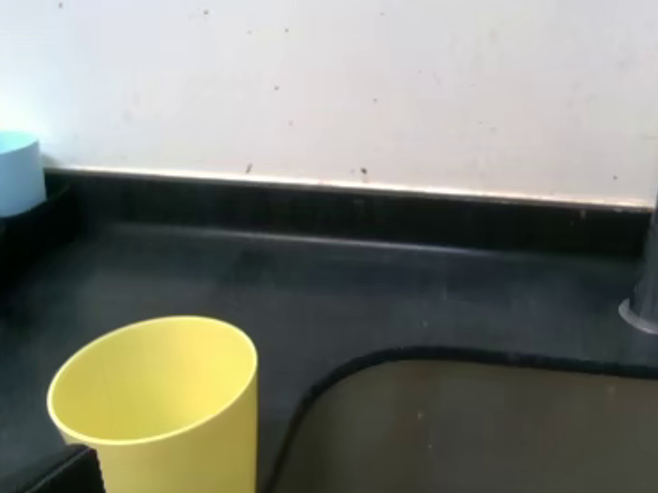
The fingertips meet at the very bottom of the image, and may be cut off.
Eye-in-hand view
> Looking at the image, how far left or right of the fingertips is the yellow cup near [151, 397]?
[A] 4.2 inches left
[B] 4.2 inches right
A
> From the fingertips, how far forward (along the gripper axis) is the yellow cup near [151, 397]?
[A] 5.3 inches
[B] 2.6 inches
A
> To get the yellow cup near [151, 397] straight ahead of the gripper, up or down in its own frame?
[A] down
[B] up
A
